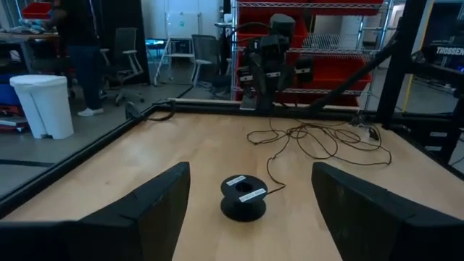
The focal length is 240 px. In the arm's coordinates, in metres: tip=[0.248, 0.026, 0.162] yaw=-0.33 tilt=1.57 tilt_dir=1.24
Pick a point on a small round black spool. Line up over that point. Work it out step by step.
Small round black spool: pixel (243, 188)
Going straight down, the gripper lands: below the picture
Error right in the picture ≈ 0.010 m
Error up in the picture ≈ 0.212 m
Picture right, in the arm's axes = (cos(yaw), sin(yaw)) = (cos(-0.33), sin(-0.33)) = (0.946, -0.324)
Picture up, in the arm's axes = (-sin(yaw), cos(yaw)) = (0.324, 0.946)
Move = error right × picture right + error up × picture up = 0.010 × (0.946, -0.324) + 0.212 × (0.324, 0.946) = (0.078, 0.197) m
Goal = tip + move = (0.248, 0.026) + (0.078, 0.197) = (0.326, 0.223) m
Length of the move = √(0.078² + 0.197²) = 0.212 m
Lined up before the move (within 0.02 m)? 0.212 ≥ 0.02, so no
